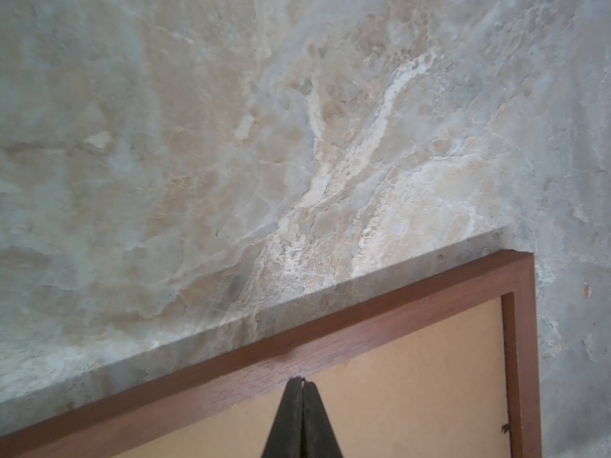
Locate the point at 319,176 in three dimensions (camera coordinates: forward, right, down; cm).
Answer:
(11.5, 0.6, -2.2)

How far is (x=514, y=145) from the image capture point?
0.466 feet

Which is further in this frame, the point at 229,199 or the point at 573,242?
the point at 573,242

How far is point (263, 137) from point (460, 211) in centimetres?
10.8

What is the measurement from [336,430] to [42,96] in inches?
6.93

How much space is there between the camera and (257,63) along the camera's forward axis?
0.341ft

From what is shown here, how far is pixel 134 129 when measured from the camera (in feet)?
0.31

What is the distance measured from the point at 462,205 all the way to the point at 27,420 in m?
0.21

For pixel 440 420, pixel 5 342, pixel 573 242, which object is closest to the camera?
pixel 5 342

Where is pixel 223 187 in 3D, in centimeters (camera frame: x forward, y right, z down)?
(10.5, -3.4, -1.5)

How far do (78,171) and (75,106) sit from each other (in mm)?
21

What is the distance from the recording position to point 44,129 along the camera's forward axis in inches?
3.46

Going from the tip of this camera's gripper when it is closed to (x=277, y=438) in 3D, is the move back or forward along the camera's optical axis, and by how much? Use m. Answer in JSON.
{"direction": "back", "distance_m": 0.030}

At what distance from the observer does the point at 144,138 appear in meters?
0.10

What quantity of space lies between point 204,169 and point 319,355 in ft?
0.29

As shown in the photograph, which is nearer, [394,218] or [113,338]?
[113,338]

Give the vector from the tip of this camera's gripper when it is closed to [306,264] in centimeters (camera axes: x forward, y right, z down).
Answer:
(2.7, 0.3, -3.9)

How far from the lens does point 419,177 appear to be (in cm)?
12.9

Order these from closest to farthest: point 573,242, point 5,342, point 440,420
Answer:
point 5,342 < point 440,420 < point 573,242

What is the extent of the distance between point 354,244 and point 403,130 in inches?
2.18

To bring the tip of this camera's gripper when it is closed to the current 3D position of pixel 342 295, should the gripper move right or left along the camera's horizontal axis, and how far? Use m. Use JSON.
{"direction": "right", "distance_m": 0.021}

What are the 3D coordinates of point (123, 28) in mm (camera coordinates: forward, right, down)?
(91, -64, -66)

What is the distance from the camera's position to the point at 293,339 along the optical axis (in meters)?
0.11

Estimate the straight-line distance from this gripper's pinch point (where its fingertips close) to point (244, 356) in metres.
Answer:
0.03

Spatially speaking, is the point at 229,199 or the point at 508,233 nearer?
the point at 229,199

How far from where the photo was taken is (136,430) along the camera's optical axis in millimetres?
95

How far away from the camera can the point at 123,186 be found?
3.78 inches
